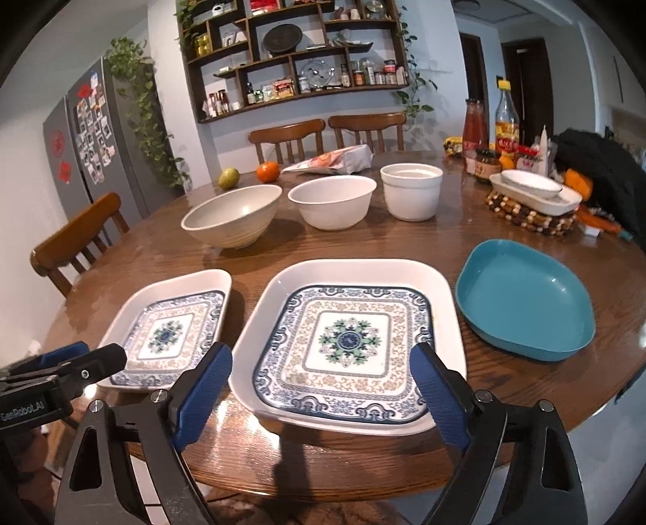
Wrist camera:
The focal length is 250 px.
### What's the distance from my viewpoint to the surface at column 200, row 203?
22.6 in

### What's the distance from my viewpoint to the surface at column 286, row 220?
14.4 in

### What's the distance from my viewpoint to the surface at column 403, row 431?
3.9 in

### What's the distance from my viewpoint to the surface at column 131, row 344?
7.5 in

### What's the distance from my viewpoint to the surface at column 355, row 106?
48.7 in

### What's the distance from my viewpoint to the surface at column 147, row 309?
9.2 in

